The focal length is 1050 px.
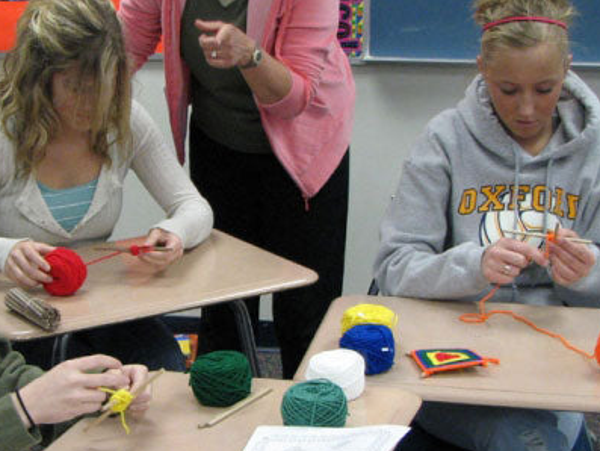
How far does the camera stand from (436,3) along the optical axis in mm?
3085

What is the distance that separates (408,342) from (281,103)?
767mm

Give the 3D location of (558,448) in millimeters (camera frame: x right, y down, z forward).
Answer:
(411, 356, 1697)

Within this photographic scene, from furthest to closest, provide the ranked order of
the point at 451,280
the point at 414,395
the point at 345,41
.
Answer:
the point at 345,41
the point at 451,280
the point at 414,395

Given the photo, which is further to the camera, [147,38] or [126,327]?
[147,38]

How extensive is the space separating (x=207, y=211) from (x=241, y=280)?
29 cm

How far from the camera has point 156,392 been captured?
1506 mm

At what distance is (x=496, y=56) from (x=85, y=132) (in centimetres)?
81

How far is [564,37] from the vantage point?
6.26ft

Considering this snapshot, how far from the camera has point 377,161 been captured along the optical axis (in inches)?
129

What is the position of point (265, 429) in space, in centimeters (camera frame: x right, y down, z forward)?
(-5, 26, 136)

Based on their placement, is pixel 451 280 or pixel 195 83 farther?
pixel 195 83

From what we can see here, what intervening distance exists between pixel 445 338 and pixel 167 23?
1.07 metres

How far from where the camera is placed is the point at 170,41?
7.93ft

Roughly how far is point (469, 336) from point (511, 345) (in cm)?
7

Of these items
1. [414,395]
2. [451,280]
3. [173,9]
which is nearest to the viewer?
[414,395]

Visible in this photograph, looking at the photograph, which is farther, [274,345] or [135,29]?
[274,345]

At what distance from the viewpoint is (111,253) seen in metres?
2.08

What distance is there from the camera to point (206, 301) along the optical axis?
6.11ft

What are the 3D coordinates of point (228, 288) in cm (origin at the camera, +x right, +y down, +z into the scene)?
(-13, 12, 193)

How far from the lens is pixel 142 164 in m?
2.23

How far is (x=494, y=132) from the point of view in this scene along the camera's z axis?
6.55 ft

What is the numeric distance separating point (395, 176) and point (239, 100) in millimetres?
972
